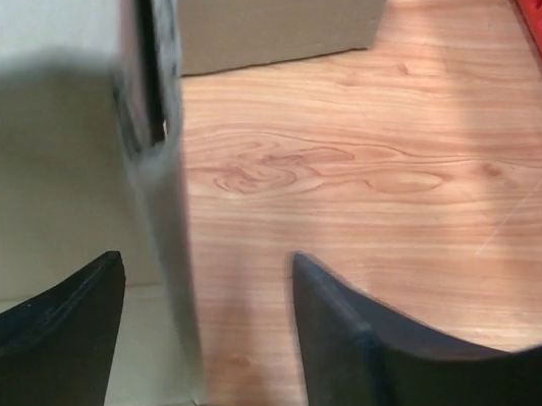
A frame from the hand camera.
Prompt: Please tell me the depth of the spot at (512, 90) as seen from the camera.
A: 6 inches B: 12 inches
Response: B: 12 inches

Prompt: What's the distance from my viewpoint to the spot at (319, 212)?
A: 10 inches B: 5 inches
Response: A: 10 inches

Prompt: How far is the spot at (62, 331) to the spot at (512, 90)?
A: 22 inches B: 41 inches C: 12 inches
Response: C: 12 inches

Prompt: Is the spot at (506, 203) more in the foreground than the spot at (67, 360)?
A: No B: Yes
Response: A: No

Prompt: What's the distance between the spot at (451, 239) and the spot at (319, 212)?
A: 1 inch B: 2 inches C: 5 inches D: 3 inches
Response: D: 3 inches

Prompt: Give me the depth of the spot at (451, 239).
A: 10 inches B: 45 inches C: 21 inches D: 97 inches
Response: A: 10 inches

